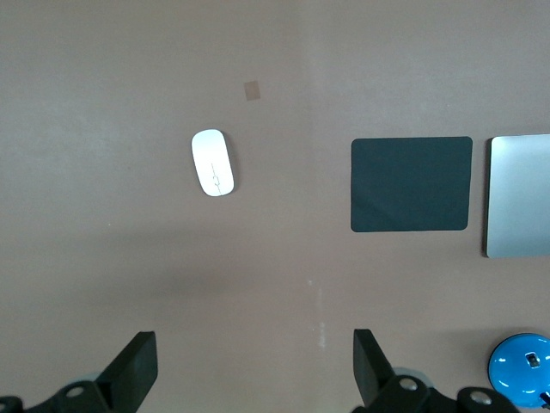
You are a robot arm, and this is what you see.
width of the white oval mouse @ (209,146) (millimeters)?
60 millimeters
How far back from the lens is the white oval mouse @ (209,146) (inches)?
22.2 inches
